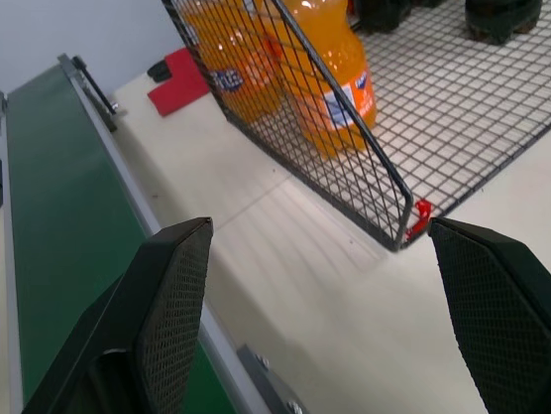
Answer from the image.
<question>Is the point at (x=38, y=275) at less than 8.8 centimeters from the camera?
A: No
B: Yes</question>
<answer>A: No</answer>
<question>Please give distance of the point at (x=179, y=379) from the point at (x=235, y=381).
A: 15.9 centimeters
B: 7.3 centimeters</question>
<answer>B: 7.3 centimeters</answer>
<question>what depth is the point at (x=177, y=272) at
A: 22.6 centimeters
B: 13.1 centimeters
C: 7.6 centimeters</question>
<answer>C: 7.6 centimeters</answer>
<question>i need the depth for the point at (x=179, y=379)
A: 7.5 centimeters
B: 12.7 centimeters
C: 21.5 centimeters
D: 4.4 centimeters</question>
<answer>A: 7.5 centimeters</answer>
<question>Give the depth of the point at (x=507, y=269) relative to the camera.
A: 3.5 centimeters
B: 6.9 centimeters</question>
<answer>B: 6.9 centimeters</answer>
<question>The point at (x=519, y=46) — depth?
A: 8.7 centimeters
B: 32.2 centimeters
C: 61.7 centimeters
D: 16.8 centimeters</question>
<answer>B: 32.2 centimeters</answer>
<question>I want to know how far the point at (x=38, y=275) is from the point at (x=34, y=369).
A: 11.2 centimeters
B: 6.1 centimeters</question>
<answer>B: 6.1 centimeters</answer>
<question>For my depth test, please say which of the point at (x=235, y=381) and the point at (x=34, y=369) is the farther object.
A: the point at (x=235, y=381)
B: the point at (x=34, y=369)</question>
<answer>B: the point at (x=34, y=369)</answer>
